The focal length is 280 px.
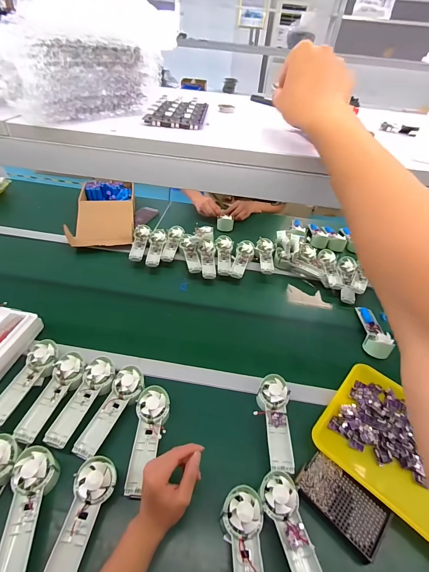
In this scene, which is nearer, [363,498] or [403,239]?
[403,239]

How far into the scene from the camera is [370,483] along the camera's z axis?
49.7 centimetres

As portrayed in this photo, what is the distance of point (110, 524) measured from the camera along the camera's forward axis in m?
0.455

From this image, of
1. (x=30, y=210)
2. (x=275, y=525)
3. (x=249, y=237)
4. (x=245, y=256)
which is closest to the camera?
(x=275, y=525)

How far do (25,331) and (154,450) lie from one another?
39.8 cm

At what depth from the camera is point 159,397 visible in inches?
21.97

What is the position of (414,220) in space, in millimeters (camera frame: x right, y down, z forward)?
(155, -50, 220)

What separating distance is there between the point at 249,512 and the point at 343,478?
19.1 cm

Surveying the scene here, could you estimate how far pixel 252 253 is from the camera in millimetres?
971

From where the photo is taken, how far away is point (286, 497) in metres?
0.453

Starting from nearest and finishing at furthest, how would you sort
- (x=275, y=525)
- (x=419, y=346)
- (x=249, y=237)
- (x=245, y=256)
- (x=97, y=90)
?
(x=419, y=346), (x=97, y=90), (x=275, y=525), (x=245, y=256), (x=249, y=237)

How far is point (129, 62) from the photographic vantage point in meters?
0.396

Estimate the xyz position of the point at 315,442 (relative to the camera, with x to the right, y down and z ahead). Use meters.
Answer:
(0.192, 0.297, 0.540)

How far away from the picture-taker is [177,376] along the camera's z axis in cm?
63.0

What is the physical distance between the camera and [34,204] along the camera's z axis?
1.422m

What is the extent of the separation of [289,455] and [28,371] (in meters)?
0.546

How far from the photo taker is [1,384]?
61.1cm

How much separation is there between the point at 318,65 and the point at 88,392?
64.1cm

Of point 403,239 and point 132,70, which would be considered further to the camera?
point 132,70

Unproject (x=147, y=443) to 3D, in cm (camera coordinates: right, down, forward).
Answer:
(-12.3, 28.8, 52.1)

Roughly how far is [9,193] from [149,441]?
1.320 metres

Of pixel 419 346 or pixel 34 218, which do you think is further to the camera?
pixel 34 218

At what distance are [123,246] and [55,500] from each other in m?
0.722
